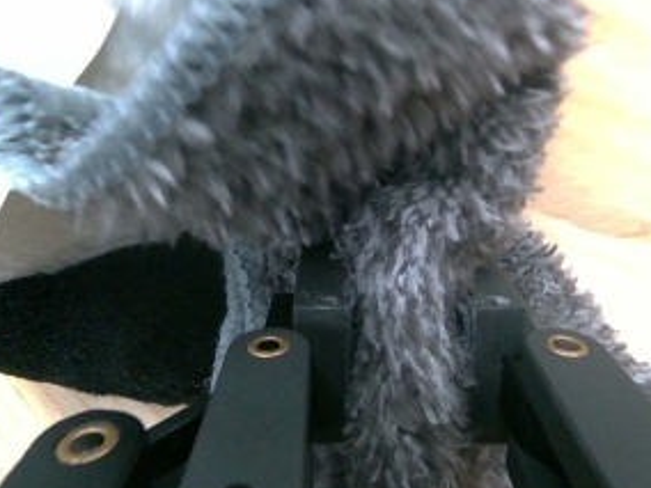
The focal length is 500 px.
Question: depth of the spot at pixel (168, 370)
Give it in centimetres. Roughly is fine. Return JSON.
Answer: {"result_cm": 14}

Question: How far does the camera sit from the spot at pixel (280, 308)? Give it in centimetres. Roughly is fine. Return JSON.
Answer: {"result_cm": 9}

Question: I'm checking: the spot at pixel (358, 397) further than 18 cm from the camera? Return JSON.
Answer: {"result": false}

Question: How far is the spot at pixel (251, 335) from where the picture was taken? Give it in centimetres. Roughly is fine. Return JSON.
Answer: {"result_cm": 7}

Question: How far apart are the spot at pixel (280, 308) and the spot at pixel (393, 72) in real space, point to point? Give it in centimetres. Roughly is fine. Return JSON.
Answer: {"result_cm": 4}

Question: How far away from the viewer does the spot at pixel (393, 72) sit? Give it in centimetres. Roughly is fine. Return JSON.
Answer: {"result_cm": 7}

Question: Where along the depth axis is the spot at pixel (567, 12), counting from the camera? Give it in centimetres. Roughly is fine. Return JSON.
Answer: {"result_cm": 7}

Question: Give me the depth of the spot at pixel (477, 95). Give it in centimetres. Roughly is fine. Return JSON.
Answer: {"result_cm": 8}

